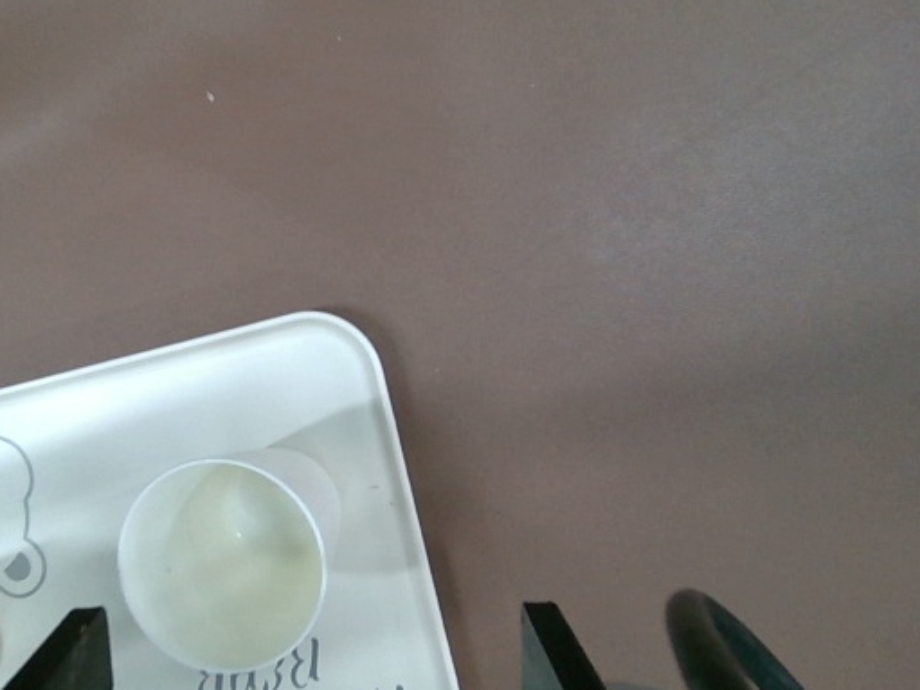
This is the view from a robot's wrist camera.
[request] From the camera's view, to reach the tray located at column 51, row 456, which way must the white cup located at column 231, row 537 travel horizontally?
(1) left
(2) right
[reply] (1)
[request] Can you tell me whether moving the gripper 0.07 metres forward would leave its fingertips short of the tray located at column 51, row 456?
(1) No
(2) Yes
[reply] (2)
